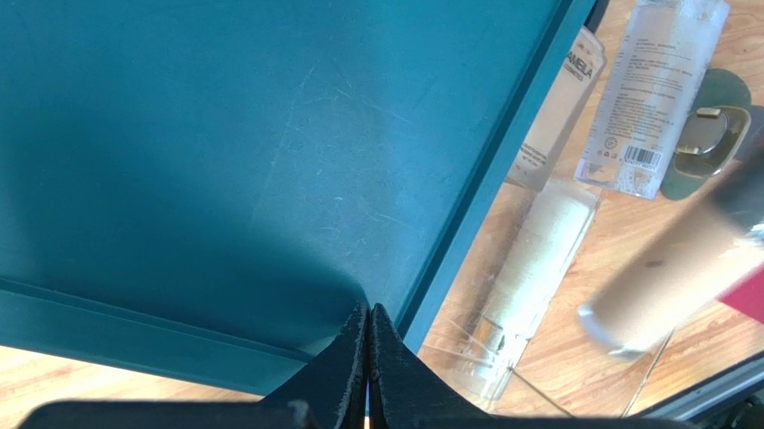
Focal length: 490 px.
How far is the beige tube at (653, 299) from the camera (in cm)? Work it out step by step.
Real span ≈ 6.6 cm
Endpoints: (603, 344), (737, 226)
Apparent span = sqrt((737 - 603)^2 + (344 - 226)^2) = 179 px
Depth = focal length * real span / apparent span = 490 * 6.6 / 179 = 18.1 cm
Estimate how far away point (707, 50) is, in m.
0.228
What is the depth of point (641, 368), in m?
0.496
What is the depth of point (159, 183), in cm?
11.4
